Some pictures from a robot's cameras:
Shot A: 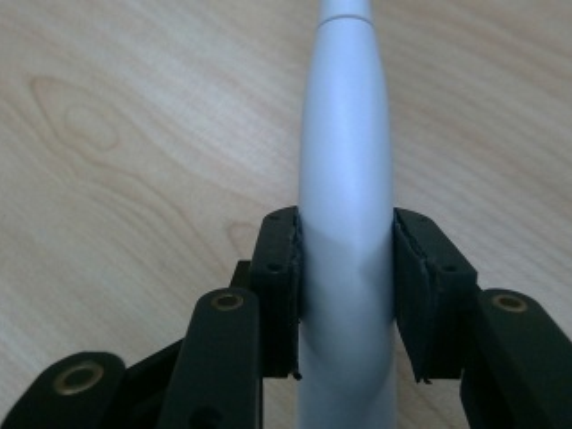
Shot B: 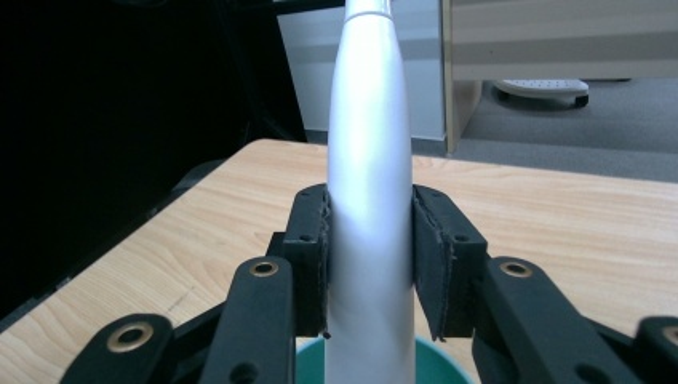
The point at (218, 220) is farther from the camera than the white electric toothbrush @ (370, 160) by 12.3 inches.
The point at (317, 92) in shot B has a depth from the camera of 55.1 inches.
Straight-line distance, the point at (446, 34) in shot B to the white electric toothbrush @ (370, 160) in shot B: 48.6 inches.
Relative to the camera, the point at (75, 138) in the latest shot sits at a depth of 35.4 inches.
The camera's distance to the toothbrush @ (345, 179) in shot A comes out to 3.6 inches.
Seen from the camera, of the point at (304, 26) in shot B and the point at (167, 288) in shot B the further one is the point at (304, 26) in shot B.
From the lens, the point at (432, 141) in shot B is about 55.8 inches away.
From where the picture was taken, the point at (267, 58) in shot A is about 5.8 inches away.
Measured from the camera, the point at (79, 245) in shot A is 5.6 inches away.
